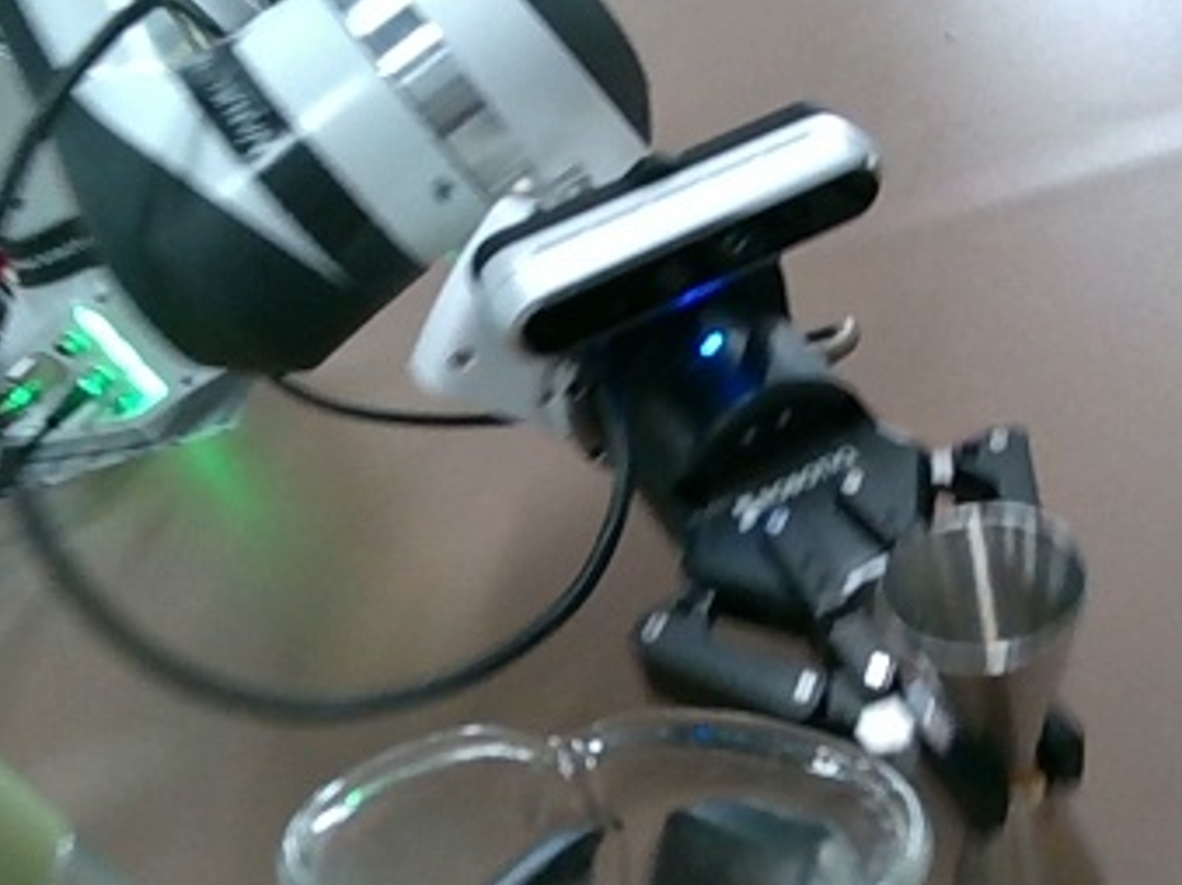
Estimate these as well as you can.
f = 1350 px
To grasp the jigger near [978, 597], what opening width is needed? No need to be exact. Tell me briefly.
About 4 cm, judging by the image.
